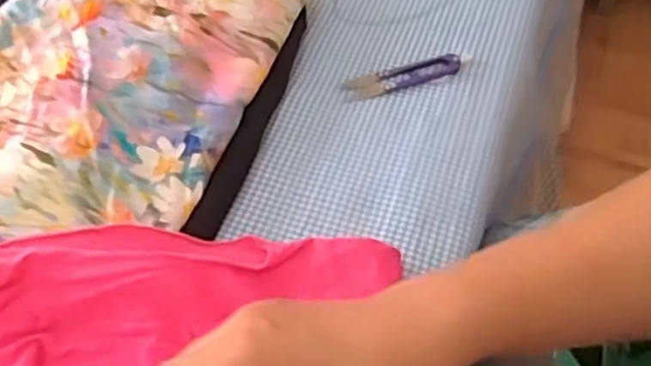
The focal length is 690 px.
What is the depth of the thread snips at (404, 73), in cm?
56.4
